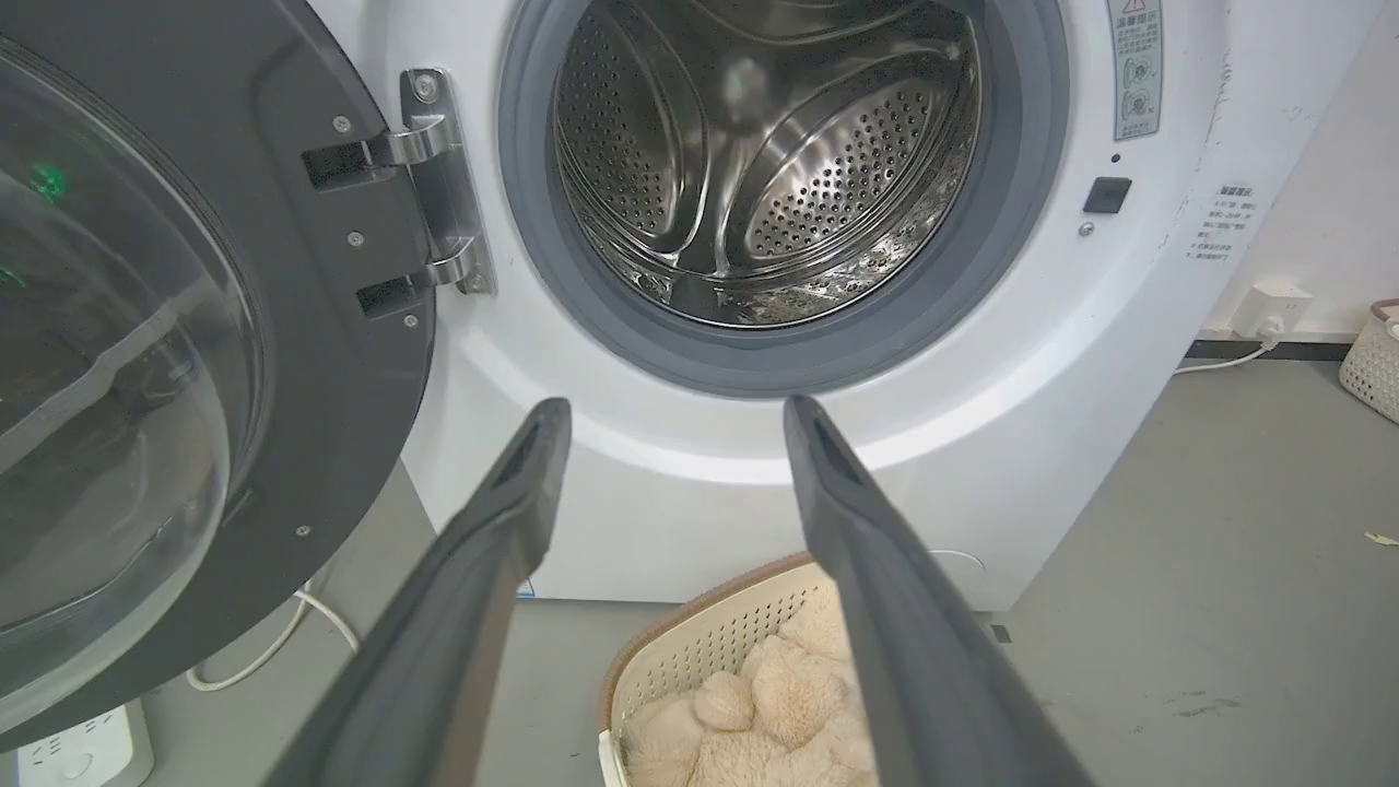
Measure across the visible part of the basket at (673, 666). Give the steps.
Real size ~ 20.7 cm
Endpoints: (599, 742), (780, 559)
Size in the image = sqrt((780 - 599)**2 + (742 - 559)**2) = 257 px
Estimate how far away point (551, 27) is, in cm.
28.4
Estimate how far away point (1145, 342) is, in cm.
36.0
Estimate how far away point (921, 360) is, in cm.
40.4
